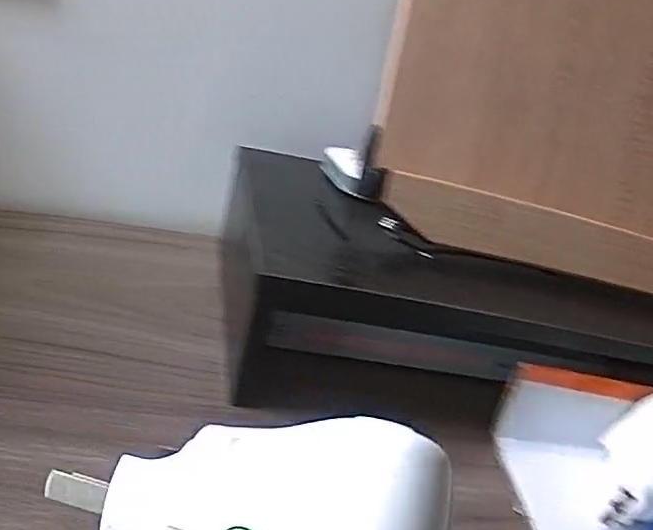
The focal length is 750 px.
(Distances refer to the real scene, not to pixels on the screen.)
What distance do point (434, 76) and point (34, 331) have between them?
259 mm

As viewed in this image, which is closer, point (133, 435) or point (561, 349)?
point (133, 435)

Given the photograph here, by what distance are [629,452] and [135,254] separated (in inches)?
13.12

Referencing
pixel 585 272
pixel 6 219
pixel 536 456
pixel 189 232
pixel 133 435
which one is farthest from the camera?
pixel 189 232

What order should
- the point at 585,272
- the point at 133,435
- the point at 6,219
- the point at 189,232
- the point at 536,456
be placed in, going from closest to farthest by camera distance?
the point at 133,435, the point at 536,456, the point at 585,272, the point at 6,219, the point at 189,232

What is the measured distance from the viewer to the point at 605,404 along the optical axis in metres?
0.40

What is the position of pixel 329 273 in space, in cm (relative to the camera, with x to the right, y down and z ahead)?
(0.1, 0.4, 35.8)

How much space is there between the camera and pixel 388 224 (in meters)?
0.40

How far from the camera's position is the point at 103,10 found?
1.561ft

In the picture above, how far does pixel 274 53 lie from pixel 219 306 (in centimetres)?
18.5

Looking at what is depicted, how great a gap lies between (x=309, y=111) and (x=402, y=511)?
44.3 centimetres

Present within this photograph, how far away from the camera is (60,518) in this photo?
0.27 m

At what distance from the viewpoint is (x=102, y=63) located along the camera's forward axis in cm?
49.1

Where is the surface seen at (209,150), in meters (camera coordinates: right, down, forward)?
(-0.083, -0.084, 0.531)

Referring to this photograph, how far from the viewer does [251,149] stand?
504 mm

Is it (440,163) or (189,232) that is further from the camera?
(189,232)

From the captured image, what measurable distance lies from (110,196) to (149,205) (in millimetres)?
30

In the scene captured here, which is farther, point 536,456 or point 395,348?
point 395,348

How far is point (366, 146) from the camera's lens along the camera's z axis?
408 millimetres

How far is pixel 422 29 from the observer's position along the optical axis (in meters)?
0.40

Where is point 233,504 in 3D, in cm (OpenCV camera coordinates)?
(-1.5, 4.0, 11.8)

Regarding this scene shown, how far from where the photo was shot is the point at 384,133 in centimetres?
40.2

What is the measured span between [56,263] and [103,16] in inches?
6.84
